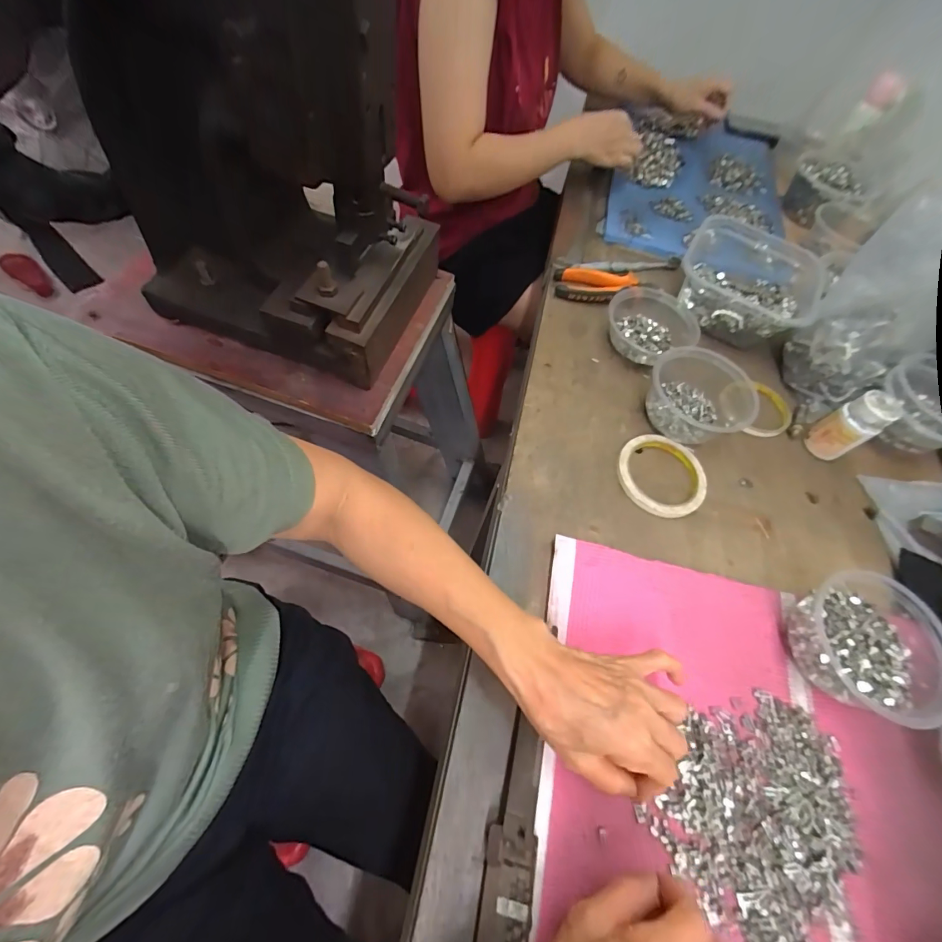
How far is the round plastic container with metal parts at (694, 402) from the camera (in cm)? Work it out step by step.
Edge pixels: (645, 399), (759, 399)
Physical span ≈ 13.4 cm
Span in pixels = 759 − 645 = 114 px
Focal length ≈ 430 px
Depth = focal length × physical span / span in pixels = 430 × 13.4 / 114 = 50.5 cm
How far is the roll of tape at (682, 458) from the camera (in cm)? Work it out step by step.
Edge pixels: (617, 476), (706, 476)
Physical span ≈ 9.8 cm
Span in pixels = 706 − 617 = 89 px
Depth = focal length × physical span / span in pixels = 430 × 9.8 / 89 = 47.3 cm
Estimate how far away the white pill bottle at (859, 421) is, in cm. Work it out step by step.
Edge pixels: (807, 451), (896, 398)
Physical span ≈ 11.9 cm
Span in pixels = √((896 − 807)² + (451 − 398)²) = 104 px
Depth = focal length × physical span / span in pixels = 430 × 11.9 / 104 = 49.2 cm
